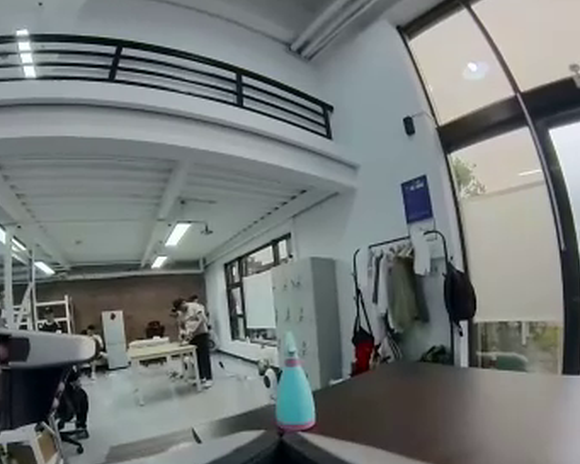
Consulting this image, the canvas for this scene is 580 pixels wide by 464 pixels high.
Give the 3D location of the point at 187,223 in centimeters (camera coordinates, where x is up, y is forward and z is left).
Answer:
(15.4, 342.8, 137.5)

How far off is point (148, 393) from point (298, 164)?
3904 mm

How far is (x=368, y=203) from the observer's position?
2979 mm

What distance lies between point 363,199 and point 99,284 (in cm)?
554.4

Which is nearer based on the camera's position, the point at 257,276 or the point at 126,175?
the point at 126,175

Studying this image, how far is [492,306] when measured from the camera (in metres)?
2.025

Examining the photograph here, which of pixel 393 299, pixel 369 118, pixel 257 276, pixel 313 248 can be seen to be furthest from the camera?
pixel 257 276

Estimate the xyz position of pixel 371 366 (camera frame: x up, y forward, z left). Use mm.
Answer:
(-1251, 2174, -805)

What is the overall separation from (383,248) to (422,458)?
235.9 centimetres

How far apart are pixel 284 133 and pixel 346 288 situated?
1881mm

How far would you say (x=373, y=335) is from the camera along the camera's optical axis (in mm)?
2452

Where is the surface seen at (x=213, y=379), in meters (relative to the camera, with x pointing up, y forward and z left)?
(-2.454, 3.760, 1.326)

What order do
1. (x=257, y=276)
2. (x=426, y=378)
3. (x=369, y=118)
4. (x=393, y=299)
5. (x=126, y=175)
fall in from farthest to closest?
(x=257, y=276) → (x=369, y=118) → (x=126, y=175) → (x=393, y=299) → (x=426, y=378)

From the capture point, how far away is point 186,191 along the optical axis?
3.218 meters

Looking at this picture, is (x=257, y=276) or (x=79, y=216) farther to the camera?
(x=257, y=276)

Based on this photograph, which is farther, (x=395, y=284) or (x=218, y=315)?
(x=218, y=315)

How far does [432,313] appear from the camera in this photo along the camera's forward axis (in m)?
2.195

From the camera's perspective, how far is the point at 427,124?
2.512 meters

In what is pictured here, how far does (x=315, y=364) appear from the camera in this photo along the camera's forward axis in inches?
109.71

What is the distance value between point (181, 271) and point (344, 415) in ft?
19.817

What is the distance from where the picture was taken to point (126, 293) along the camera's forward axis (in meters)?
5.124

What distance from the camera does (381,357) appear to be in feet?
6.971

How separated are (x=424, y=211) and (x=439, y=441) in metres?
2.428
